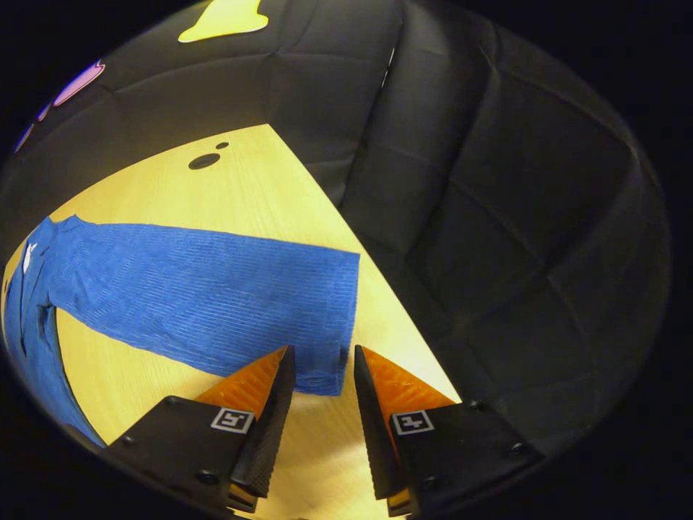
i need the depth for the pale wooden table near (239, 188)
It's about 10.0 inches away.
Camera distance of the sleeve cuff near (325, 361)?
Somewhere near 5.6 inches.
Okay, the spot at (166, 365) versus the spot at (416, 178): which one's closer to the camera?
Looks like the spot at (166, 365).
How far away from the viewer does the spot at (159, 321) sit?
5.1 inches or so.
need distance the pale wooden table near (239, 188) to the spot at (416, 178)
Approximately 17.4 inches.
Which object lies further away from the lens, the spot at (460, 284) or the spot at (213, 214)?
It's the spot at (460, 284).
